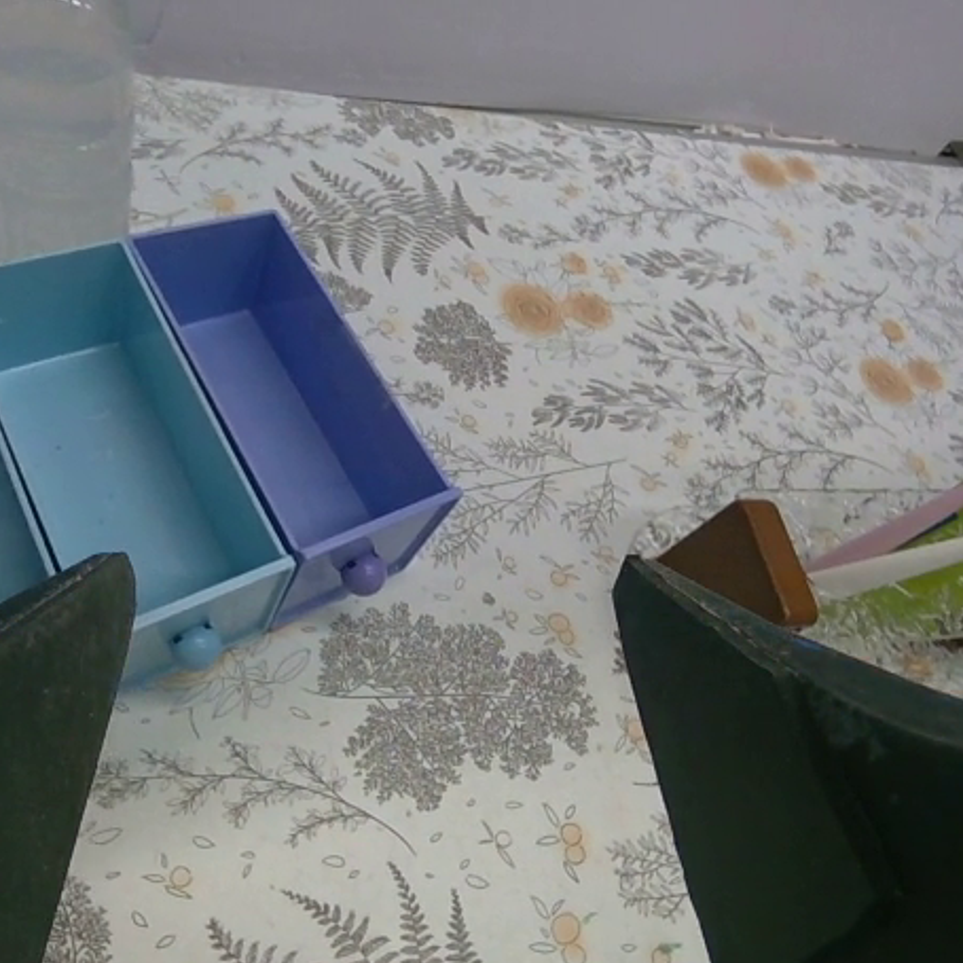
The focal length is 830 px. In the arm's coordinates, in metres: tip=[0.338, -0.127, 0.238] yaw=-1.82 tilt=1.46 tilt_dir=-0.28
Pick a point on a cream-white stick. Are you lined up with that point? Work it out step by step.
Cream-white stick: pixel (834, 585)
Spot straight below the gripper: (223, 813)
Offset right in the picture ~ 0.248 m
Offset up in the picture ~ 0.095 m
Picture right, in the arm's axes = (cos(yaw), sin(yaw)) = (cos(-1.82), sin(-1.82)) = (-0.247, -0.969)
Picture up, in the arm's axes = (-sin(yaw), cos(yaw)) = (0.969, -0.247)
Move = offset right * picture right + offset up * picture up = 0.248 * (-0.247, -0.969) + 0.095 * (0.969, -0.247) = (0.031, -0.264) m
Target = tip + move = (0.338, -0.127) + (0.031, -0.264) = (0.369, -0.391) m
Distance to move = sqrt(0.031**2 + (-0.264)**2) = 0.266 m
Lined up (within 0.02 m)? 0.266 >= 0.02, so no
